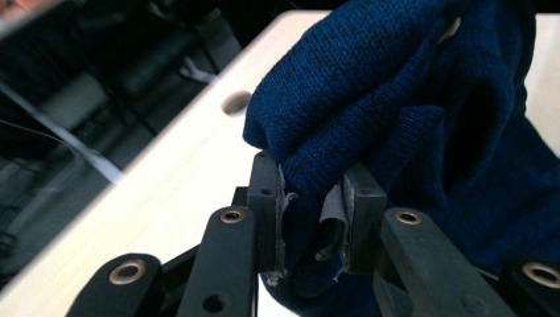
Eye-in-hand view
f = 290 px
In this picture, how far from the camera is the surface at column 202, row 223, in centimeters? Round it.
About 32 centimeters.
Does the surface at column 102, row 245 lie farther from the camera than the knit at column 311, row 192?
Yep.
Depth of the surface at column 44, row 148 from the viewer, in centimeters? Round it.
About 169 centimeters.
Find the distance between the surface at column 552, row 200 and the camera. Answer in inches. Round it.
About 7 inches.
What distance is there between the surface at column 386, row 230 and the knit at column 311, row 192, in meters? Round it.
About 0.03 meters.
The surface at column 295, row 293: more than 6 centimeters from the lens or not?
Yep.
